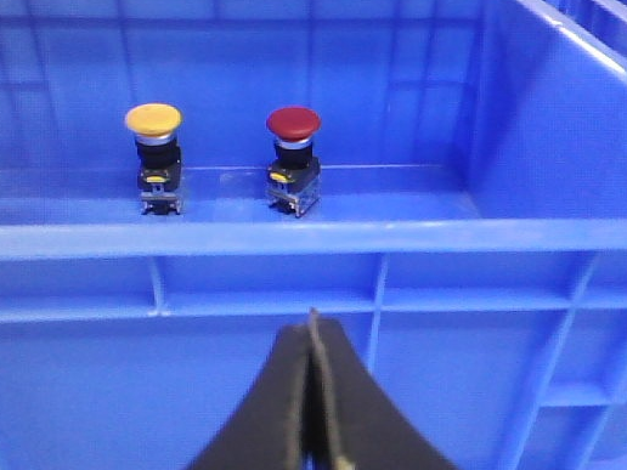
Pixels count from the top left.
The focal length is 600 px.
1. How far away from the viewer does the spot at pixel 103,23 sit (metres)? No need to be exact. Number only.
0.43
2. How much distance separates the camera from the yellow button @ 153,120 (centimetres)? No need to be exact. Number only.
42
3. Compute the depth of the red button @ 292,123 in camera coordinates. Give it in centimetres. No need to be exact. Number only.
42
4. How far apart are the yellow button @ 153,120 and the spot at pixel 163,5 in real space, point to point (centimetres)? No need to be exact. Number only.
9
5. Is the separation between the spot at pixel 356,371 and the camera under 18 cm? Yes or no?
Yes.
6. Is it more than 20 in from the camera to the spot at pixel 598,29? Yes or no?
No.
